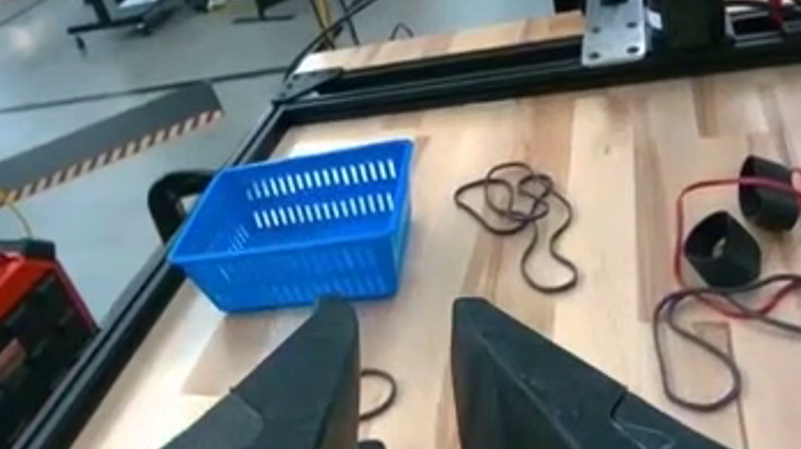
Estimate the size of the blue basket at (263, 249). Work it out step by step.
True size ≈ 15.7 cm
Opposite edges: (176, 240), (408, 216)
Apparent size = √((408 - 176)² + (240 - 216)²) = 233 px
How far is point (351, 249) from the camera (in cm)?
44.8
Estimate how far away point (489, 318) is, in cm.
9.6
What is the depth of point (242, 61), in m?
3.576
